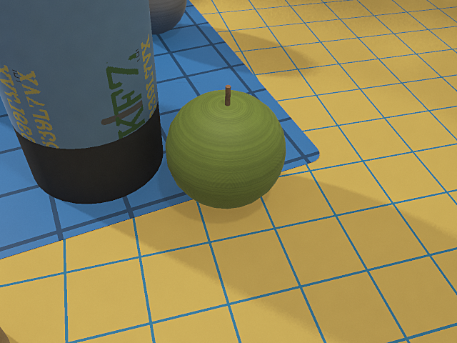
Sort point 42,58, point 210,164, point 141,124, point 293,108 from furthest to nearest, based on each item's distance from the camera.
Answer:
point 293,108 > point 141,124 > point 210,164 > point 42,58

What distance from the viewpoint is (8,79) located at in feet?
0.603

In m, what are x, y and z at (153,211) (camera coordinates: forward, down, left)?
(0.233, 0.021, 0.040)

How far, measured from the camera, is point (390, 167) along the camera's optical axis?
263 millimetres

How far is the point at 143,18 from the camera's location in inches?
7.54

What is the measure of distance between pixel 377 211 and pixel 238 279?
0.088m

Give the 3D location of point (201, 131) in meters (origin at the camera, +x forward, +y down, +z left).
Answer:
(0.199, -0.018, 0.013)

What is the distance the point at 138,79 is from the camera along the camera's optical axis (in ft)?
0.663

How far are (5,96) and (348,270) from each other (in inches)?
7.02

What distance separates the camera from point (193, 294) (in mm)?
199

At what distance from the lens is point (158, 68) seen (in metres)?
0.330

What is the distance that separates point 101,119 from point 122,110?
0.010 metres

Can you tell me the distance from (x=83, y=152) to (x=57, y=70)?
4.5cm

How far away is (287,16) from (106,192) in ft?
0.836

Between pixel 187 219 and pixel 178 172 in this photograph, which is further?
pixel 187 219

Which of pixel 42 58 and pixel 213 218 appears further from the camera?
pixel 213 218

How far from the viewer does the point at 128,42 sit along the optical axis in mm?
186

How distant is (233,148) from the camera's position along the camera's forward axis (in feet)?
0.644

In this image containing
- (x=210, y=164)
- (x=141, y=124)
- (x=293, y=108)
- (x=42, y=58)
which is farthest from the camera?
(x=293, y=108)

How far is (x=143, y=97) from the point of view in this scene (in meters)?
0.212

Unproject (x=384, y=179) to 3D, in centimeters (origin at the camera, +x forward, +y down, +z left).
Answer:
(25.6, 0.4, -9.1)

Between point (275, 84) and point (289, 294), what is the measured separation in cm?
16.9

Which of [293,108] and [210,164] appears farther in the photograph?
[293,108]
